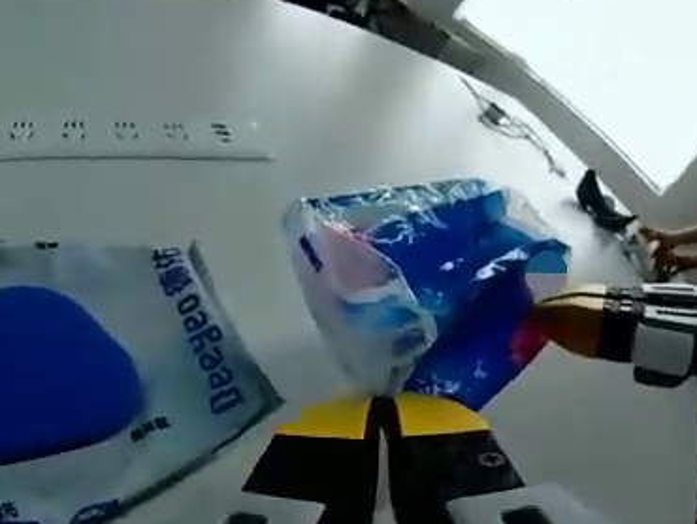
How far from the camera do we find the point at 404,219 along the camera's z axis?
16.5 cm

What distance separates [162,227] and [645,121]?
2.22 m

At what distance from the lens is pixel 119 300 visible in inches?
6.45

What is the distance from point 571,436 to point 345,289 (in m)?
0.27

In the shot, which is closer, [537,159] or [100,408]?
[100,408]

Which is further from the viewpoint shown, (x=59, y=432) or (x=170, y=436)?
(x=170, y=436)

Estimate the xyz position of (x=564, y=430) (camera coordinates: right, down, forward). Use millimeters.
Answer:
(171, 141, 269)

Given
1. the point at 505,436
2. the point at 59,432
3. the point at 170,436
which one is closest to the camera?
the point at 59,432

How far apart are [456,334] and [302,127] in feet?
0.98

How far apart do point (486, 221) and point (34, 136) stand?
295 mm

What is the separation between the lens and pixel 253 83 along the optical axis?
40.0 centimetres

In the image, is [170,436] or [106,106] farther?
[106,106]

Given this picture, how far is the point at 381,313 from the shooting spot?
0.12 metres

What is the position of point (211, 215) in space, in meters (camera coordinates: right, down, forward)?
(-0.089, -0.029, 0.247)

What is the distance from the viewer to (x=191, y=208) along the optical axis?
0.794 ft

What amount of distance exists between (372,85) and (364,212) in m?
0.51

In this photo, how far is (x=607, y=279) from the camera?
0.57 m

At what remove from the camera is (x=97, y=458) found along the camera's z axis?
0.393 feet

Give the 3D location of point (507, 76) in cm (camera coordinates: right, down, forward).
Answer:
(92.1, -106.5, 200.1)

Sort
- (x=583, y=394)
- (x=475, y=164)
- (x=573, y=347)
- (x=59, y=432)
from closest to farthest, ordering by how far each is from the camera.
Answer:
(x=59, y=432)
(x=573, y=347)
(x=583, y=394)
(x=475, y=164)

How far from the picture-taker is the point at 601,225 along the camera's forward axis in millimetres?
820

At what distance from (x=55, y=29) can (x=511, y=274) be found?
47.5cm

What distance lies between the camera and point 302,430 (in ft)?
0.31
